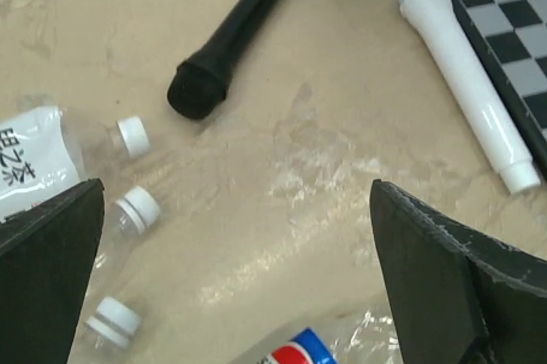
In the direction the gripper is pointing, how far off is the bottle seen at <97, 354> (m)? roughly 0.006m
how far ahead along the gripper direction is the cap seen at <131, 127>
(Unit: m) roughly 0.145m
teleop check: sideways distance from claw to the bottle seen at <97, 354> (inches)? left 4.0in
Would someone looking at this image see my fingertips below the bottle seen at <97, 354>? no
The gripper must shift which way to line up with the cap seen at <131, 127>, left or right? left
